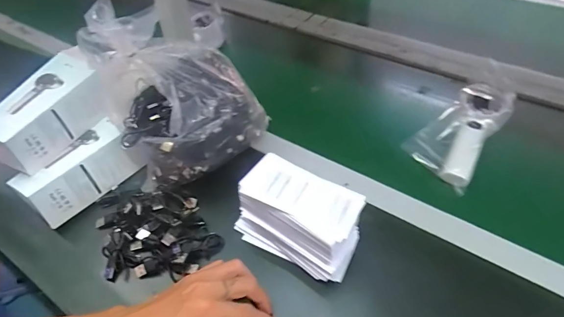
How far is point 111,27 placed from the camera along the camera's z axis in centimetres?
38.0

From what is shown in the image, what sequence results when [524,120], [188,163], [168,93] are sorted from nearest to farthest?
[168,93] → [188,163] → [524,120]

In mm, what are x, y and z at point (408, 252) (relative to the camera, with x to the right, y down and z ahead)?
(147, 110, 423)

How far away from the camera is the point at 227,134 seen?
443 millimetres

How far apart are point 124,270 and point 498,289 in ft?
1.36

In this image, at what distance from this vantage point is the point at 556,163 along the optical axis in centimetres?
66.7

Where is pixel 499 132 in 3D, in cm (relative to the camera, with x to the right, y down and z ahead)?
(40.9, -4.9, 68.7)

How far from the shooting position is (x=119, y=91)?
17.94 inches

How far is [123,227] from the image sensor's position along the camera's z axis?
0.43 metres

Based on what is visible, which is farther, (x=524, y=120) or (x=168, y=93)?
(x=524, y=120)

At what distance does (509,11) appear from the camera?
100.6 cm

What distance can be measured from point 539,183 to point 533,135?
0.10m

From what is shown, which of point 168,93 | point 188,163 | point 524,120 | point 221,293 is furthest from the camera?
point 524,120

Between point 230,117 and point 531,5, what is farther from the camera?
point 531,5

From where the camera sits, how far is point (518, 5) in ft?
3.22

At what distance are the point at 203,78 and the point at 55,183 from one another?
222 millimetres

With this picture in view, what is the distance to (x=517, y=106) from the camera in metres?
0.66

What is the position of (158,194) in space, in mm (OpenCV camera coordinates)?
(-161, 47, 463)

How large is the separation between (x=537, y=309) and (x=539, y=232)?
1.319 feet

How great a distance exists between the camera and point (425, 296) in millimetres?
409

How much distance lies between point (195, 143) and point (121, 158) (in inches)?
5.34

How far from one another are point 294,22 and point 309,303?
25.13 inches
